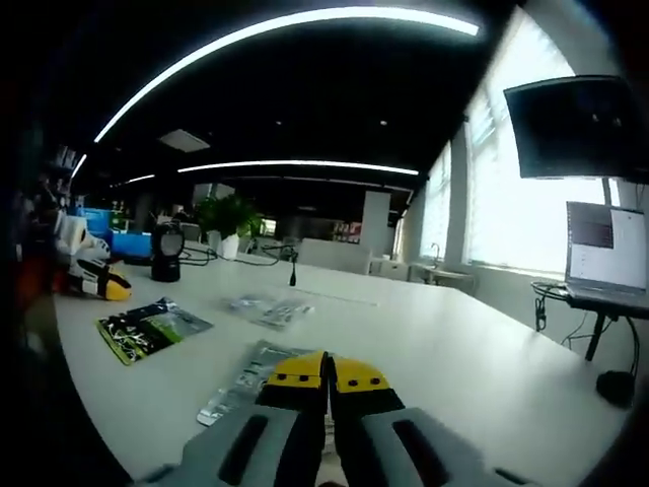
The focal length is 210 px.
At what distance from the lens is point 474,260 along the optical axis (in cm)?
171.5

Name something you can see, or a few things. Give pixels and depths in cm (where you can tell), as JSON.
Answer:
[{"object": "silvery pack", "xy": [244, 379], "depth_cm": 16.5}, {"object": "green pack", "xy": [152, 325]}, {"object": "laptop", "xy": [604, 254]}]

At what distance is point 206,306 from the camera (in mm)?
321

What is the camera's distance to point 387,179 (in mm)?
4618

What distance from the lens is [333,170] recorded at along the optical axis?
460.8cm

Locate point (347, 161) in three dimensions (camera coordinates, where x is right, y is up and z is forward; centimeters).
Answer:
(21.0, 172.4, 395.7)

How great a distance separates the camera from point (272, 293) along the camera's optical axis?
1.635ft

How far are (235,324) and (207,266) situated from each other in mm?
489

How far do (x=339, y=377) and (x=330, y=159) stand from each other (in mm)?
4351

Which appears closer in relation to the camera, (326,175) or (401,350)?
(401,350)

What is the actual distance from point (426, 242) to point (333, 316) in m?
3.670

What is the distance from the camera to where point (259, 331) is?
0.924 feet

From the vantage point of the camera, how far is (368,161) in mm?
4024

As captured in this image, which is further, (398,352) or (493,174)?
(493,174)

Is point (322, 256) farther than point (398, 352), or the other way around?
point (322, 256)

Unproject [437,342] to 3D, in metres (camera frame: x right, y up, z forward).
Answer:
(0.171, -0.156, 0.311)

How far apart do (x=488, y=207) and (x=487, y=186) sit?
0.697 ft

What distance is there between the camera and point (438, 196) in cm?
324.2
